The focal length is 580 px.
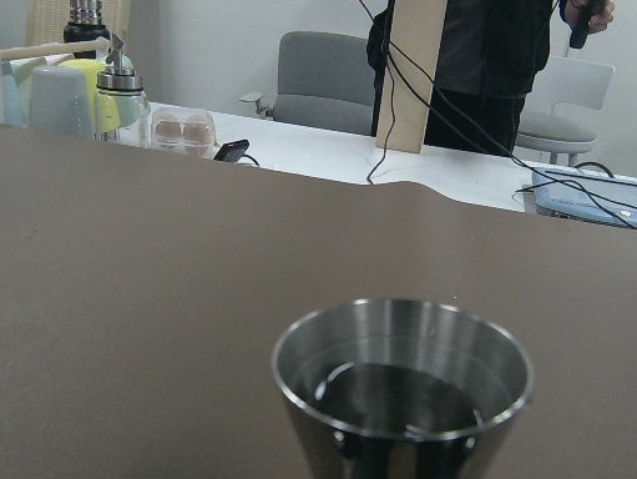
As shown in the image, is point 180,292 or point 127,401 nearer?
point 127,401

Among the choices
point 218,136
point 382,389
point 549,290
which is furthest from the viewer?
point 218,136

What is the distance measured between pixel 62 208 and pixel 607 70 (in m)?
1.861

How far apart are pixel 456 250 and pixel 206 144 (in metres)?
0.590

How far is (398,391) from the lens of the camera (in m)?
0.173

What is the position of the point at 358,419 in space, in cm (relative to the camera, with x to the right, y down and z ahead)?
(1.2, 5.2, 16.8)

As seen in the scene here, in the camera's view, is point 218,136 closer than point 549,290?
No

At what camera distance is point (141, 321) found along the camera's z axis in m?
0.323

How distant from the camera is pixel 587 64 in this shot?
1869 mm

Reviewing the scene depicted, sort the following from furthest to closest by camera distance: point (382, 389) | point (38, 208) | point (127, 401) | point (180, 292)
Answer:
point (38, 208)
point (180, 292)
point (127, 401)
point (382, 389)

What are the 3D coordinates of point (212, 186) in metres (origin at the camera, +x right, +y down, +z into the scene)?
(-0.098, -0.049, 0.539)

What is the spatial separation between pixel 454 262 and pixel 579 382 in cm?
14.6

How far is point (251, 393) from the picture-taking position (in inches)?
10.89

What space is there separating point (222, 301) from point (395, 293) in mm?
113

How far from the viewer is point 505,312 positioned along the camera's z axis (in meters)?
0.374

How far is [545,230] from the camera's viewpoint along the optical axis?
1.723ft

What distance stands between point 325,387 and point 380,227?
0.329 m

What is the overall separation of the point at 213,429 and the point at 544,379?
177mm

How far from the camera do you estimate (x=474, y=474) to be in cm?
14.5

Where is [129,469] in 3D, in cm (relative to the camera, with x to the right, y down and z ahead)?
(-7.3, 8.9, 22.7)

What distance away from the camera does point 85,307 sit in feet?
1.087

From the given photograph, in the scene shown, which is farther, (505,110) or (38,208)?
(505,110)

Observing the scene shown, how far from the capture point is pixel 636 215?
83.1cm
